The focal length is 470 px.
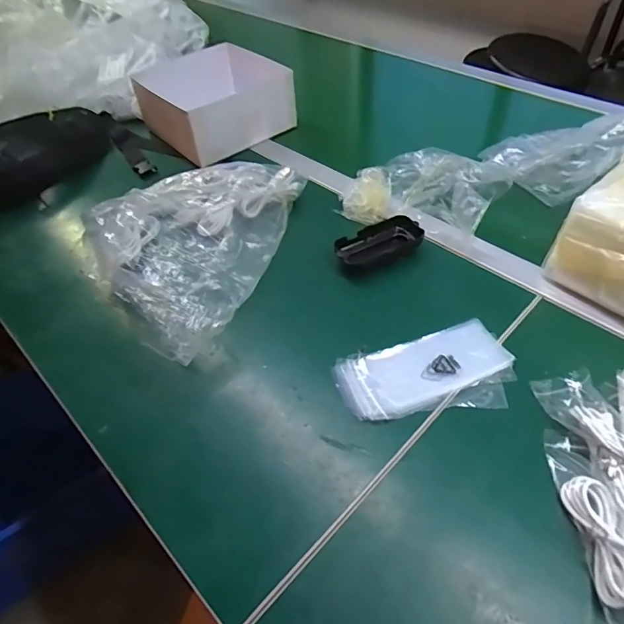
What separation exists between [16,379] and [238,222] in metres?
0.83

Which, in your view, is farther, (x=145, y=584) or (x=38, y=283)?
(x=145, y=584)

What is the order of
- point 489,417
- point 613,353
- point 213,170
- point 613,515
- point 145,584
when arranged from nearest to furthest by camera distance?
point 613,515, point 489,417, point 613,353, point 213,170, point 145,584

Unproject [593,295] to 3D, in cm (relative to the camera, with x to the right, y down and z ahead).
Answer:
(30.0, -1.7, 49.6)

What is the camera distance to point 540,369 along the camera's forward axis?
1.508ft

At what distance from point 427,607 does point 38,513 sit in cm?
96.1

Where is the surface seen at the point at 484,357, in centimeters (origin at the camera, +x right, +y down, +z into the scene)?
(17.6, 4.6, 47.5)

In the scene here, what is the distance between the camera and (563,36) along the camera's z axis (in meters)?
2.02

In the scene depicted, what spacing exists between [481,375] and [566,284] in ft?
0.52

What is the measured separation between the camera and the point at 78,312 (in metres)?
0.58

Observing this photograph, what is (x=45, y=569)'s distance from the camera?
41.88 inches

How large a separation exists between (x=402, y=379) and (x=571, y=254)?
227 millimetres

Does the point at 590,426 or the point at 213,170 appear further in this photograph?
the point at 213,170

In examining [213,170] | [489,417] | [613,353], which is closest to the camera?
[489,417]

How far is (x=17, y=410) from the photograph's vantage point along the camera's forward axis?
1.17 metres

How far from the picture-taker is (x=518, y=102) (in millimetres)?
2019

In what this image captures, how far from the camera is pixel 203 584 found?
1.175 feet

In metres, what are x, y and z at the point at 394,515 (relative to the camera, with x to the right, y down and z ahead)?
(0.068, 0.168, 0.385)

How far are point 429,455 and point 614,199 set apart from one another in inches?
12.21

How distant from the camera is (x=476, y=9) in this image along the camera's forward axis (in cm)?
204.2

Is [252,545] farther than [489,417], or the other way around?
[489,417]

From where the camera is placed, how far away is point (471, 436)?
16.72 inches

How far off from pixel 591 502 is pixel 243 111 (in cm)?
69.9
